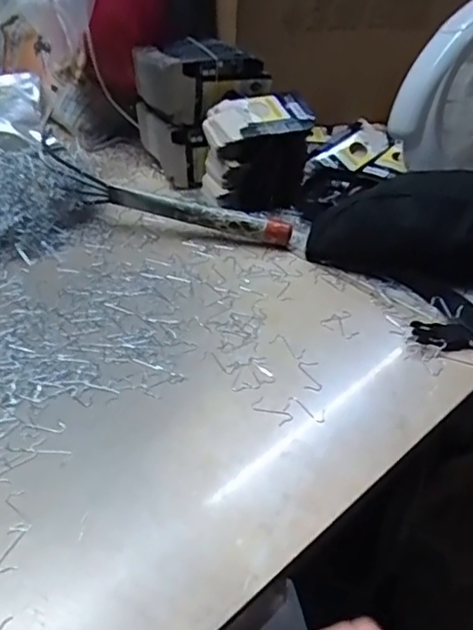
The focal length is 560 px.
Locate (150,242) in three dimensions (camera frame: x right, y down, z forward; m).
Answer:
(-0.100, -0.082, 0.659)

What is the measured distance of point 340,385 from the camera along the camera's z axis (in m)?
0.495

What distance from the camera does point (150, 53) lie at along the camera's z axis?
717 millimetres

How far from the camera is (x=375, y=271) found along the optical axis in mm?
614

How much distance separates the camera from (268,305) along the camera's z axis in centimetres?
57.6

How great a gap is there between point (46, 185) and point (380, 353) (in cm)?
42.0

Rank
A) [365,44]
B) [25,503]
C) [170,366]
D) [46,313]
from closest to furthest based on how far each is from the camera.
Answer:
[25,503], [170,366], [46,313], [365,44]

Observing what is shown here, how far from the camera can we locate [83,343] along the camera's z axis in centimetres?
52.4

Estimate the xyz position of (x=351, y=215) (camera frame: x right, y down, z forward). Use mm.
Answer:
(117, -99, 599)

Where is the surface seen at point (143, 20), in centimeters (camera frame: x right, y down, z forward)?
(-11.9, -36.4, 74.6)

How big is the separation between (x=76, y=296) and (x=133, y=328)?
0.081 metres

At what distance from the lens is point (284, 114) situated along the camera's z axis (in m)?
0.704

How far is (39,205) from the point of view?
64.7 cm

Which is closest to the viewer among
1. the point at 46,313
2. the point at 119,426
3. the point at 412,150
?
the point at 119,426

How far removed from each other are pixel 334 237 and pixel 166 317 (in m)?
0.200

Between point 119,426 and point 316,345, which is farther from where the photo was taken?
point 316,345

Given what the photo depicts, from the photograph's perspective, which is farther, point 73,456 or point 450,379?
point 450,379

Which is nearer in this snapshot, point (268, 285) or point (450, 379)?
point (450, 379)

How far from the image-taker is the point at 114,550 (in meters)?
0.362

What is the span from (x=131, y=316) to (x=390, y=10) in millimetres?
557

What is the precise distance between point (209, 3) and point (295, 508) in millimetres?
713

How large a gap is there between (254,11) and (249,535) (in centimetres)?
76.7

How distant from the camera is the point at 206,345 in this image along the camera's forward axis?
1.718ft
